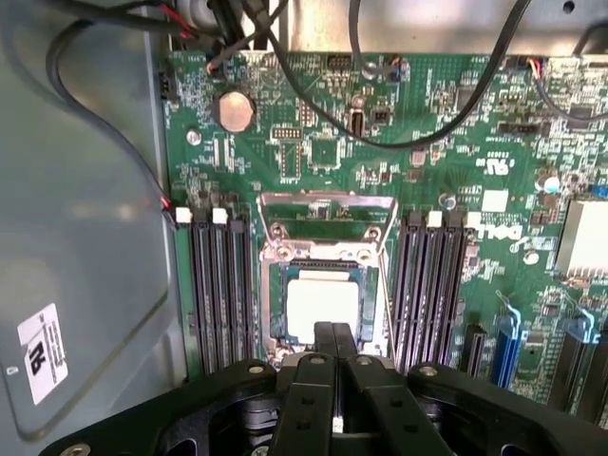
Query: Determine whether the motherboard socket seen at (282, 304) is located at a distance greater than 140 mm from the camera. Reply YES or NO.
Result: YES
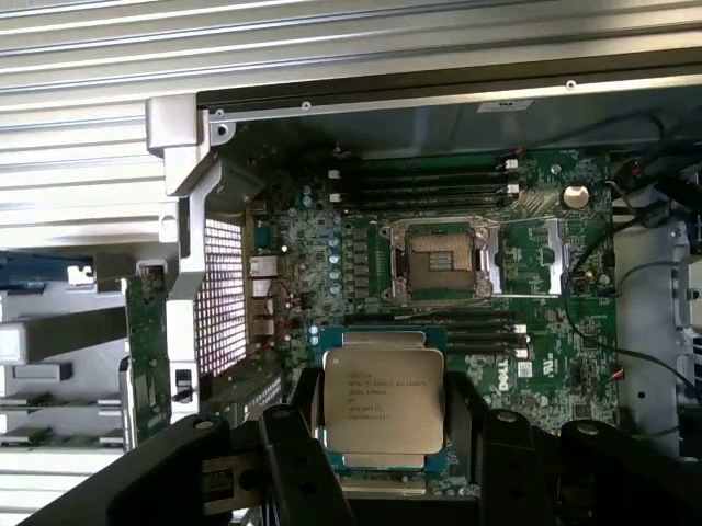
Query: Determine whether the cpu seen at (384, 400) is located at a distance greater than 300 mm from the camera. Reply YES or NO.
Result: NO
